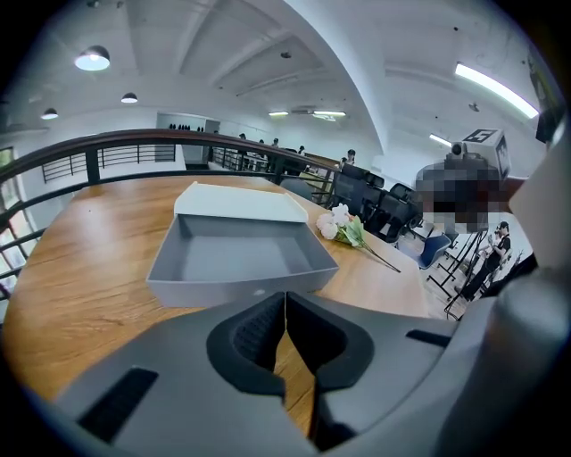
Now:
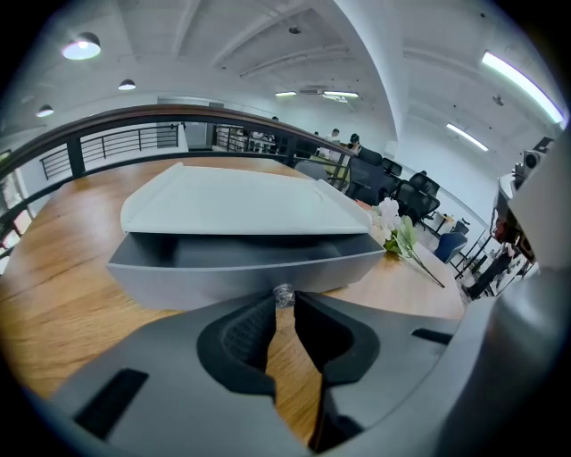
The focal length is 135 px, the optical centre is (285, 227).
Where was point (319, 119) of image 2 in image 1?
[310, 136]
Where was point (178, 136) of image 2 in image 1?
[176, 151]
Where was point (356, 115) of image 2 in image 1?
[344, 132]
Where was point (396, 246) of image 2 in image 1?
[346, 238]
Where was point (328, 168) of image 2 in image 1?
[316, 183]
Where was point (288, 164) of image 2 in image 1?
[276, 182]
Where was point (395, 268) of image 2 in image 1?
[345, 253]
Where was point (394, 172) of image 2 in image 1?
[377, 184]
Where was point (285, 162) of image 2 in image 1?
[273, 180]
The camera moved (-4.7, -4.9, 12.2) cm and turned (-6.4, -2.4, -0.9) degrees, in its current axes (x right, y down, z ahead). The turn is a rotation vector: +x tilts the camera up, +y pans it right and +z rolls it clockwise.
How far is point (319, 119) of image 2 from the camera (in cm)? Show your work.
Same point in image 1: (310, 136)
Lens distortion: too large to triangulate
Estimated depth ~ 434.6 cm
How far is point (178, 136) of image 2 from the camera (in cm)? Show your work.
Same point in image 1: (176, 151)
Lens distortion: too large to triangulate
Estimated depth ~ 334.0 cm
